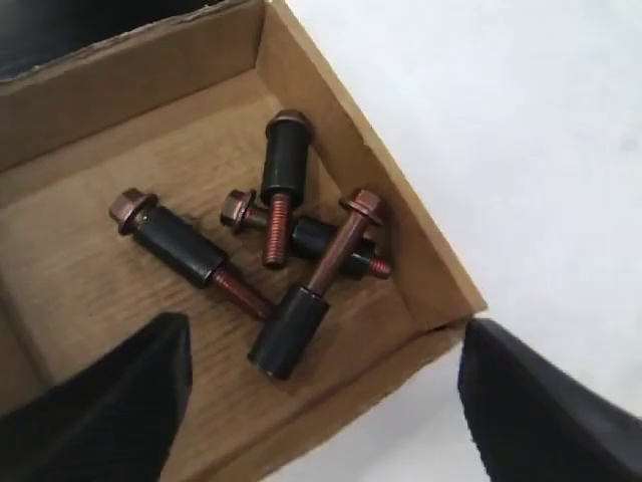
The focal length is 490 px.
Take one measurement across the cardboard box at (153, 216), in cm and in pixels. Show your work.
Physical size ≈ 16.1 cm
Endpoints: (55, 63), (303, 451)
Size in pixels = √((303 − 55)² + (451 − 63)²) = 460 px
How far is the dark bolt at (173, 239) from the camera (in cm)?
19.0
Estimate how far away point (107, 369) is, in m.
0.088
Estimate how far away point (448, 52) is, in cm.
25.8
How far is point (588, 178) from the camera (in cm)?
24.8
